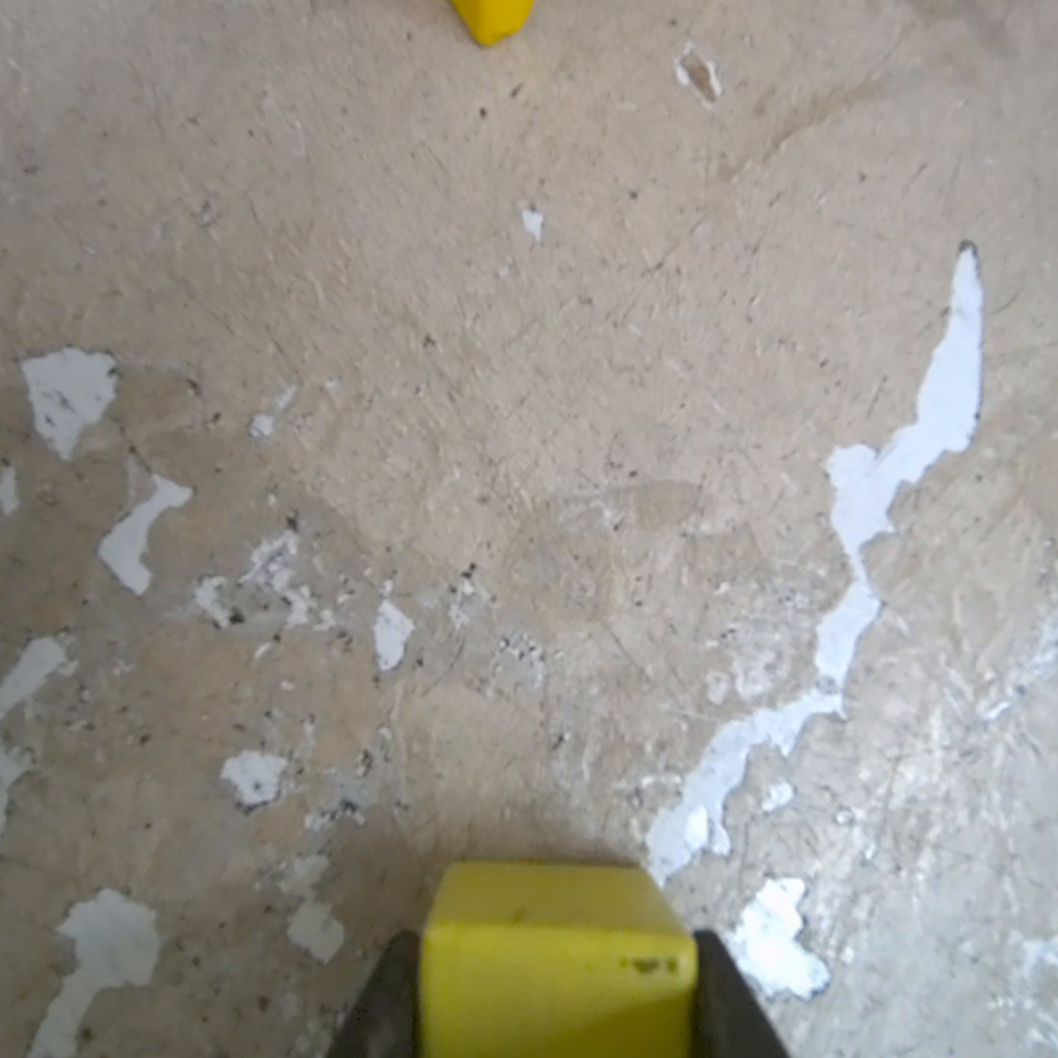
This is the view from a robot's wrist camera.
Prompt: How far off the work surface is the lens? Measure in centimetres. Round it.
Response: The camera is 12cm above the work surface.

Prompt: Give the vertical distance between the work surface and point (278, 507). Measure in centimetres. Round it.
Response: Relative to the work surface, the height of point (278, 507) is 0cm.

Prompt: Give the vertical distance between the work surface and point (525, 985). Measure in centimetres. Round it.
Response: Measured up from the work surface, point (525, 985) is at 3cm.

